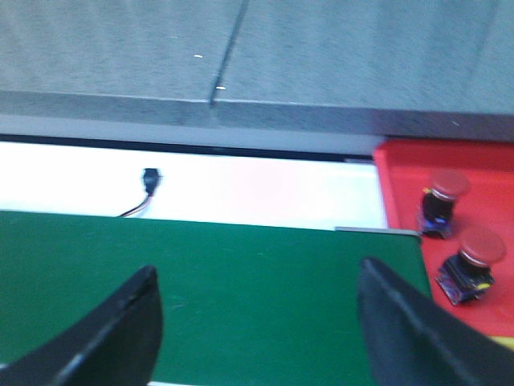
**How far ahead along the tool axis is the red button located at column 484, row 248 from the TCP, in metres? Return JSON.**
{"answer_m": 0.203}

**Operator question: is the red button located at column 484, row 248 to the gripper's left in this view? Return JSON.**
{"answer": false}

